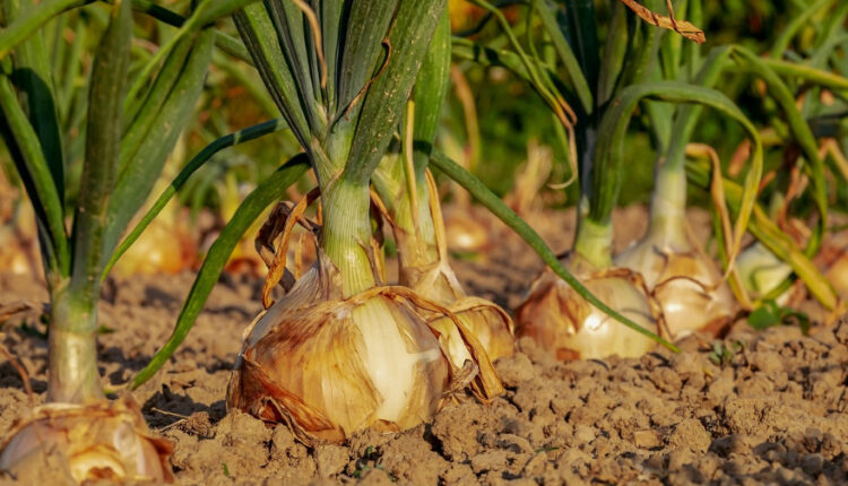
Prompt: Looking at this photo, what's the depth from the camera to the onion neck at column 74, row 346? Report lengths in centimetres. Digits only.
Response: 58.3

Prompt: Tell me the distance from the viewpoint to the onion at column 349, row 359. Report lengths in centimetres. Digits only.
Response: 63.6

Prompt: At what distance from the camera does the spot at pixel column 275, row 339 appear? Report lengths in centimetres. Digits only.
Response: 65.0

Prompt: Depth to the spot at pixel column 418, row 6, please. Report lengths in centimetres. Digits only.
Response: 63.6

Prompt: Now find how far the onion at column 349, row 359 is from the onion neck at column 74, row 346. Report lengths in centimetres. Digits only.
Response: 11.8

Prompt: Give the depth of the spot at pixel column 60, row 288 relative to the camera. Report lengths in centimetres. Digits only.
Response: 58.1

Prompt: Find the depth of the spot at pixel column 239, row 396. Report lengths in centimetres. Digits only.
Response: 66.3

